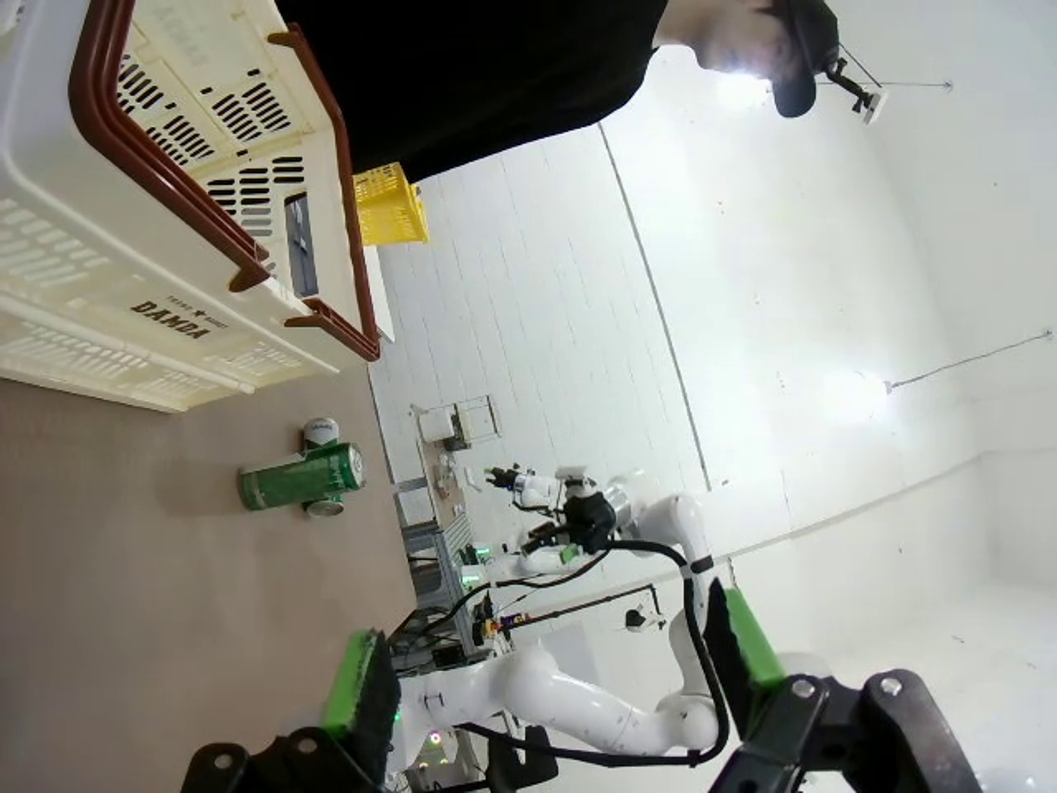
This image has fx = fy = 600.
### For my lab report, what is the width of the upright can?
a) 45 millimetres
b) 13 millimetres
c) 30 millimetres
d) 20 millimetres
a

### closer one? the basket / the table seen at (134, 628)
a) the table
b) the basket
b

